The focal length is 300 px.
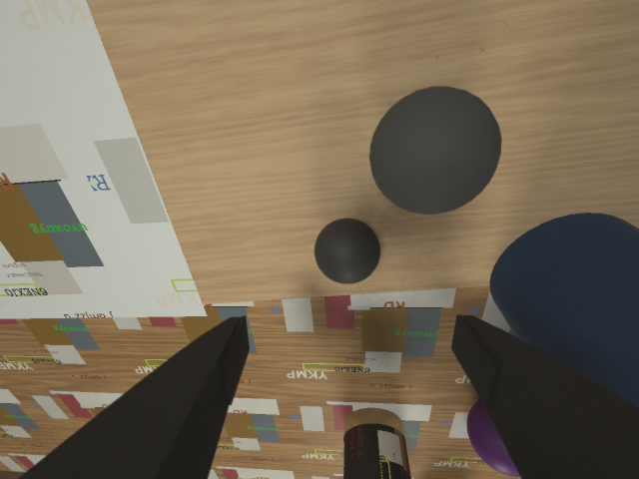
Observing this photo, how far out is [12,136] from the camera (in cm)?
18.2

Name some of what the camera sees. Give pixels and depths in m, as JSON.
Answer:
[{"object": "ball", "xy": [346, 250], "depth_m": 0.161}, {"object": "mug", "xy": [576, 295], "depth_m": 0.142}]

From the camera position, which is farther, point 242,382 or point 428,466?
point 428,466

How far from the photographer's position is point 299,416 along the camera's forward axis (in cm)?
31.3

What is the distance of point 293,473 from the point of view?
380 mm

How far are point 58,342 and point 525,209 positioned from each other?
40.1 cm

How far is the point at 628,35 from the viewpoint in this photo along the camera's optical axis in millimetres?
135

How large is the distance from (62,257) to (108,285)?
0.122 feet

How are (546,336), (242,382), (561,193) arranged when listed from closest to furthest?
1. (546,336)
2. (561,193)
3. (242,382)

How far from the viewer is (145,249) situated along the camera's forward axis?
21.8 centimetres

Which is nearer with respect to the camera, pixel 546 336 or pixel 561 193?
pixel 546 336

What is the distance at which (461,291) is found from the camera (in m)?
0.21

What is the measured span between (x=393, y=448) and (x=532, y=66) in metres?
0.30

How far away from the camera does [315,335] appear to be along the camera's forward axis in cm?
25.0

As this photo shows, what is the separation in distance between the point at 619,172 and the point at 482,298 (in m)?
0.11

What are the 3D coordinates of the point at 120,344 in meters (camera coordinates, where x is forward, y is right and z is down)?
(0.276, -0.184, 0.097)

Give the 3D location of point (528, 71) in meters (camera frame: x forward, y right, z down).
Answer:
(0.145, 0.101, -0.081)

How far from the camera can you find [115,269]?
0.23 m
